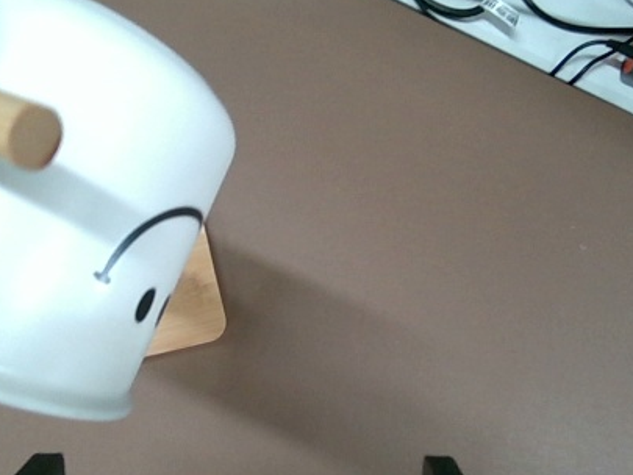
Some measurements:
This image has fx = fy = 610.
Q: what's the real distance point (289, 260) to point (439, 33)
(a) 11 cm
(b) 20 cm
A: b
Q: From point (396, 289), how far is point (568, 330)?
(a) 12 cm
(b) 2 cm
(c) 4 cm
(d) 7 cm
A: a
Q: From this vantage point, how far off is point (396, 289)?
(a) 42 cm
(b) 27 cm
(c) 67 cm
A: a
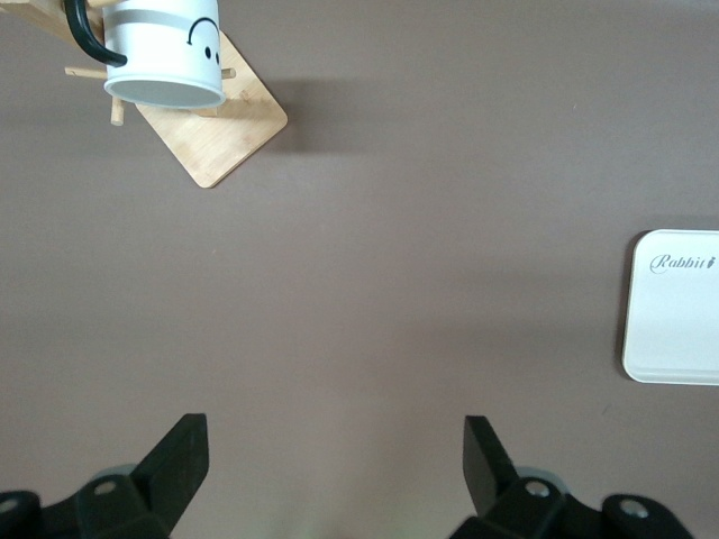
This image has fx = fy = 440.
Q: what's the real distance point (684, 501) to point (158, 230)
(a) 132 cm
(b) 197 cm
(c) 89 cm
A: c
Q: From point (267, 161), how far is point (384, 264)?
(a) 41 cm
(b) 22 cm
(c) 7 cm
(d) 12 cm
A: b
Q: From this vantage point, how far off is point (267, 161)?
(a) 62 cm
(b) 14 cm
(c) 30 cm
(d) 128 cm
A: a
